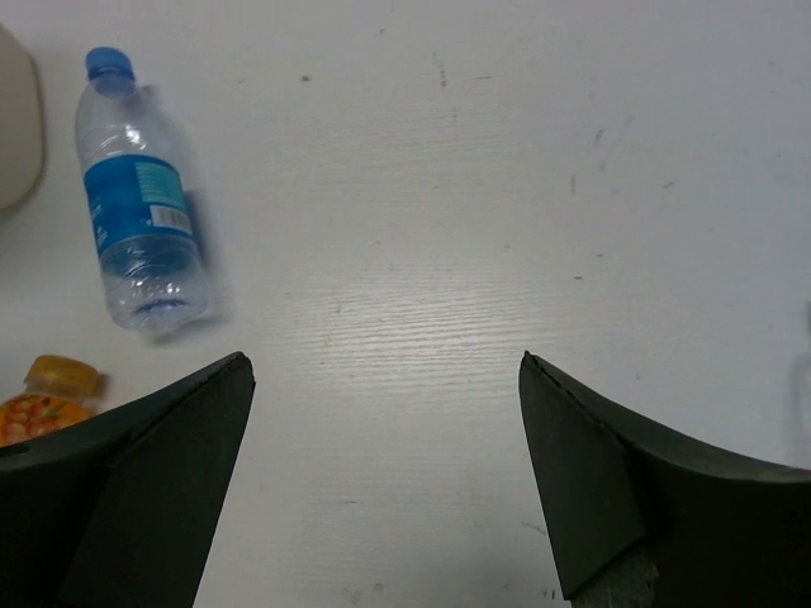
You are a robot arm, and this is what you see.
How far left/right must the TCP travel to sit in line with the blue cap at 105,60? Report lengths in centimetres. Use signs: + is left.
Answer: +22.7
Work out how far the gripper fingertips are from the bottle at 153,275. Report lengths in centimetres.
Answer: 23.5
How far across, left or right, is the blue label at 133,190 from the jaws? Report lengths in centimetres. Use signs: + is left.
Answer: +17.6
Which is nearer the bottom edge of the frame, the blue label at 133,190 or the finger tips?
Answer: the finger tips
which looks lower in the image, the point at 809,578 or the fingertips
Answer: the point at 809,578
